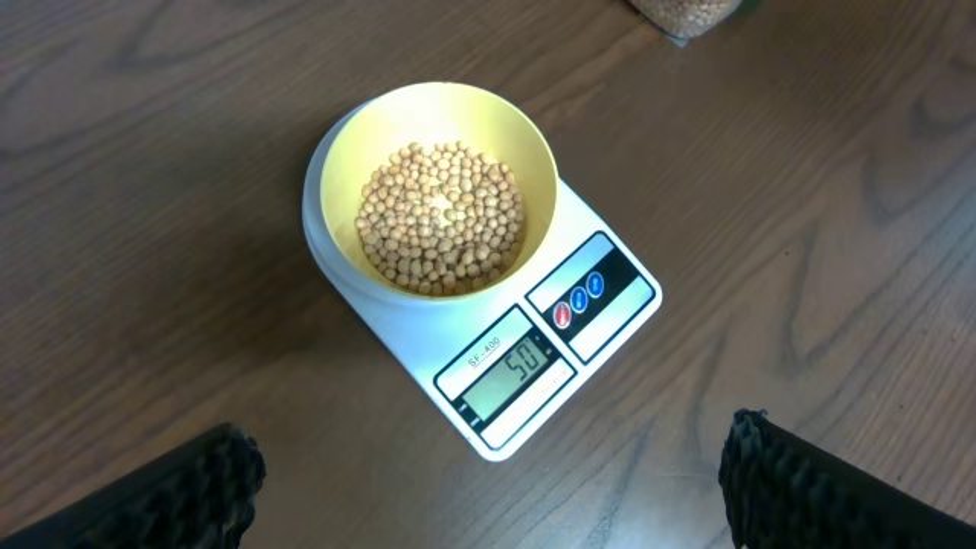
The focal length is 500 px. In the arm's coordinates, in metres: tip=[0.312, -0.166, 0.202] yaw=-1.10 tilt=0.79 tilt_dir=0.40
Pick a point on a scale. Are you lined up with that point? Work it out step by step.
Scale: at (612, 311)
Going straight down, the gripper lands at: (462, 447)
Offset right in the picture ≈ 0.089 m
Offset up in the picture ≈ 0.080 m
Picture right, in the arm's axes = (cos(yaw), sin(yaw)) = (cos(-1.10), sin(-1.10)) = (0.454, -0.891)
Picture up, in the arm's axes = (-sin(yaw), cos(yaw)) = (0.891, 0.454)
Move = offset right × picture right + offset up × picture up = 0.089 × (0.454, -0.891) + 0.080 × (0.891, 0.454) = (0.112, -0.043) m
Goal = tip + move = (0.312, -0.166) + (0.112, -0.043) = (0.424, -0.209) m
Distance to move = √(0.112² + (-0.043)²) = 0.120 m
Lined up (within 0.02 m)? 0.120 ≥ 0.02, so no
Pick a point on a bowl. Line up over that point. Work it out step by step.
Bowl: at (343, 153)
Going straight down, the gripper lands at: (462, 447)
Offset right in the picture ≈ -0.068 m
Offset up in the picture ≈ 0.144 m
Picture right, in the arm's axes = (cos(yaw), sin(yaw)) = (cos(-1.10), sin(-1.10)) = (0.454, -0.891)
Picture up, in the arm's axes = (-sin(yaw), cos(yaw)) = (0.891, 0.454)
Move = offset right × picture right + offset up × picture up = -0.068 × (0.454, -0.891) + 0.144 × (0.891, 0.454) = (0.097, 0.126) m
Goal = tip + move = (0.312, -0.166) + (0.097, 0.126) = (0.409, -0.040) m
Distance to move = √(0.097² + 0.126²) = 0.159 m
Lined up already (within 0.02 m)? 0.159 ≥ 0.02, so no
